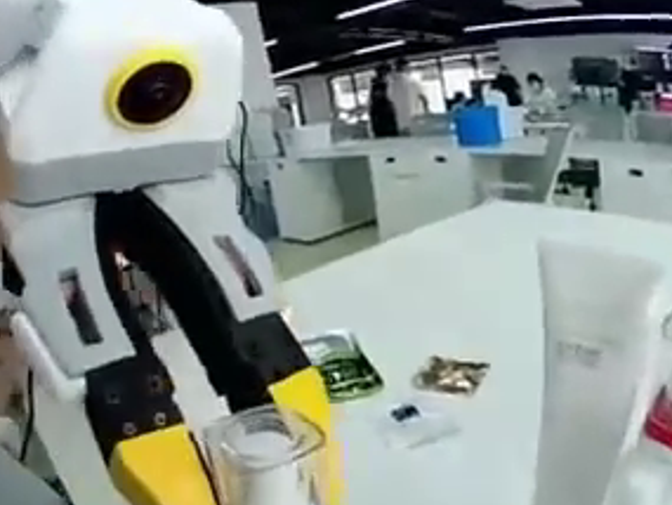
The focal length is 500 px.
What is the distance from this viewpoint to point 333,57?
568.2 cm

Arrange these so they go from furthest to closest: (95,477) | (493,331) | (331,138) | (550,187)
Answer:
(331,138)
(550,187)
(493,331)
(95,477)

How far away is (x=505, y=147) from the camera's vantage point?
108.89 inches

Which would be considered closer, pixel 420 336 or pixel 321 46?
pixel 420 336

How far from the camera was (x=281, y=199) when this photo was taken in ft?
13.245

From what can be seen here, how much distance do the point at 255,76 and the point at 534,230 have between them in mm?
4292

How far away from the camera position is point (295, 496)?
112 millimetres

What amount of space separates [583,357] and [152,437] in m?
0.188

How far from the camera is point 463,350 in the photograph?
1.721ft

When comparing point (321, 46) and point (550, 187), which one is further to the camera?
point (321, 46)

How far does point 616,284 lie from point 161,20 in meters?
0.198

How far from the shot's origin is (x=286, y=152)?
4013 millimetres

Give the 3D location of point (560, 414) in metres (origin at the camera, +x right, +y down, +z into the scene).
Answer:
(0.115, 0.074, 0.222)

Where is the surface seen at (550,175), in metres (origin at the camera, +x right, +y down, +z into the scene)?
(1.005, -0.399, 2.176)

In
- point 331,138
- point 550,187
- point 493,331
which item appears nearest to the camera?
point 493,331

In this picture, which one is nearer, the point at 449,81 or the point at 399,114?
the point at 399,114

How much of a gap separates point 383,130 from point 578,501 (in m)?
4.743

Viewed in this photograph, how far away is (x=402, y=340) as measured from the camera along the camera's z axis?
0.567 m

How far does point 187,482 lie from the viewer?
11.3cm

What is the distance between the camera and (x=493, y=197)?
9.427 ft

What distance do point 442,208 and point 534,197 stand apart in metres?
0.660

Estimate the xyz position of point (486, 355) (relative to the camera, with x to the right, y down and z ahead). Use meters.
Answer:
(0.163, 0.103, 0.508)

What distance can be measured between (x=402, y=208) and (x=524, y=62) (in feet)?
11.378
